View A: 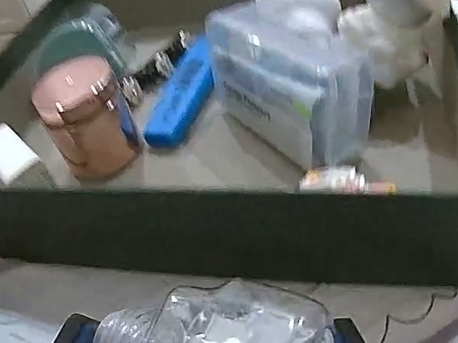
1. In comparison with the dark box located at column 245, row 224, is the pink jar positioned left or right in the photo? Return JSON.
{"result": "left"}
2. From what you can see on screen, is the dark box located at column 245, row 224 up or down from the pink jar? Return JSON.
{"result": "down"}
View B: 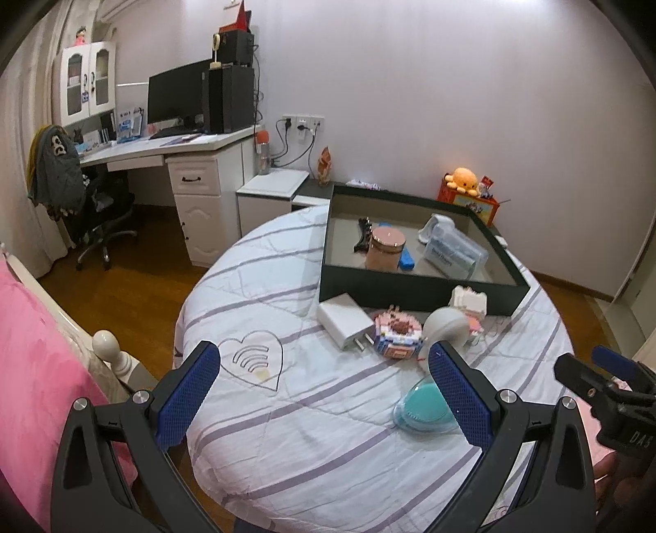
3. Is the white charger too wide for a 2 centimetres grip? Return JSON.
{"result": true}
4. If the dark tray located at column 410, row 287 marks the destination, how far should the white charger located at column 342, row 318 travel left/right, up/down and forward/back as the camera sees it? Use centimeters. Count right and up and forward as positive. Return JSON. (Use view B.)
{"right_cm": 7.5, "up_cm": 2.9, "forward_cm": 1.5}
